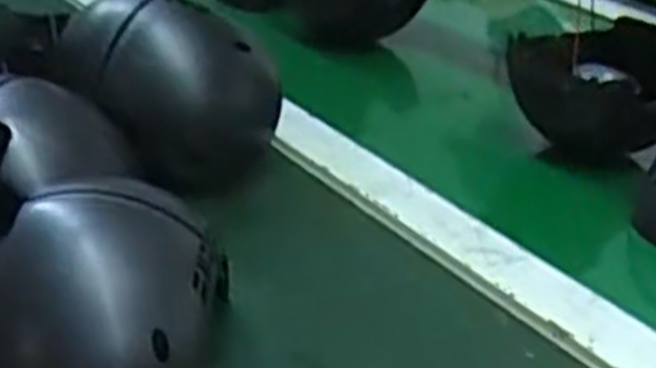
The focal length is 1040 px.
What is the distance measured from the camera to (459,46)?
856 millimetres

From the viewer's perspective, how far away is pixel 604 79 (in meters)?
0.608

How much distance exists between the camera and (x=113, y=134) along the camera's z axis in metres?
0.511

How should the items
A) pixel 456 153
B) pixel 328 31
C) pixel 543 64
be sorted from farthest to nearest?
pixel 456 153, pixel 328 31, pixel 543 64

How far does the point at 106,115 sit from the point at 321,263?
0.128 meters

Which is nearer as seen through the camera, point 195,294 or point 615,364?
point 195,294

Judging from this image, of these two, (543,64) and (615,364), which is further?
(543,64)

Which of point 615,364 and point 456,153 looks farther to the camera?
point 456,153

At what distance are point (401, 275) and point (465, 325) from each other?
0.066 m

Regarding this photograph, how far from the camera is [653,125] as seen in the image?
636mm

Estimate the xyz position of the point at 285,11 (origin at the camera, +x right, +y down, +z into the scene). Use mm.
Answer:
(-32, -135, 825)

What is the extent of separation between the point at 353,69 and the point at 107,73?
1.136 ft

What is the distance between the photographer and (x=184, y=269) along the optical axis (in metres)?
0.393

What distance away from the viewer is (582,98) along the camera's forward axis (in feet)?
2.036

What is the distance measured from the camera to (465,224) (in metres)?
0.549

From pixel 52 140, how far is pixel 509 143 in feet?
1.766

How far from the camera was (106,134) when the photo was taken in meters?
0.506

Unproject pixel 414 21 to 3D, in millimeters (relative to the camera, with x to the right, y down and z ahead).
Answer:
(71, -131, 847)

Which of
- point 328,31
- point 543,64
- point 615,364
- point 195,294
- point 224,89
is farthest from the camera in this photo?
point 328,31

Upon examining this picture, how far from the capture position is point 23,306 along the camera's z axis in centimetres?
38.5

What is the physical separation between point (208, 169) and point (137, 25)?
0.267ft

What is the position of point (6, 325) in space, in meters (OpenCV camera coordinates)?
(-0.117, 0.052, 0.384)

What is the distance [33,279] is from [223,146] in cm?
18.6
